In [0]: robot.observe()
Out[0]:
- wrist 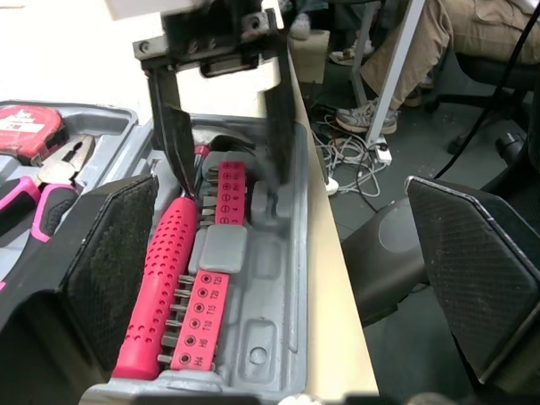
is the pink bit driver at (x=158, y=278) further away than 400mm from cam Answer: No
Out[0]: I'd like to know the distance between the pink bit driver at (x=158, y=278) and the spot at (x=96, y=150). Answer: ~121mm
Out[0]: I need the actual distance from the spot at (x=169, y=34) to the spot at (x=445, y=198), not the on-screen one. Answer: ~157mm
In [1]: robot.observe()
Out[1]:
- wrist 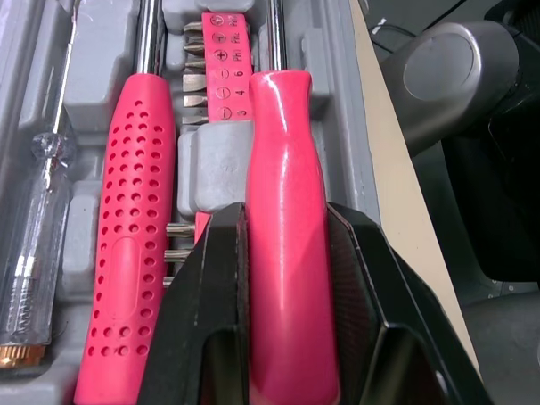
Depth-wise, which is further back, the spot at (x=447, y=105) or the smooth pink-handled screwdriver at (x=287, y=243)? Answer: The spot at (x=447, y=105)
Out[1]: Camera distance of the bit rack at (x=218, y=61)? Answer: ~120mm
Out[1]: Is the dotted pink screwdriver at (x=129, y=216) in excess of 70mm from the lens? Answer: Yes
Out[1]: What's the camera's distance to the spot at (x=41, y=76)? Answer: ~110mm
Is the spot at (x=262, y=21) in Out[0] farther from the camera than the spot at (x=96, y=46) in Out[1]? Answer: Yes
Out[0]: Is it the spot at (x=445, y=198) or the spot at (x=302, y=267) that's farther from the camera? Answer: The spot at (x=302, y=267)
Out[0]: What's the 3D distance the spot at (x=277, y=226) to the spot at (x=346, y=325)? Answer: ~70mm
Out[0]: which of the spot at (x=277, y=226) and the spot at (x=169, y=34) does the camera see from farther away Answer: The spot at (x=277, y=226)
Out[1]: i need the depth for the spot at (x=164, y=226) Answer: ~101mm
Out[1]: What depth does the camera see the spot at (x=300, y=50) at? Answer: ~129mm
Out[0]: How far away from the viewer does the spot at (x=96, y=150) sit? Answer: ~244mm
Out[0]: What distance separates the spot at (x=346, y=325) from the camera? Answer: ~180mm
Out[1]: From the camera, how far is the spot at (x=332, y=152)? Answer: ~117mm
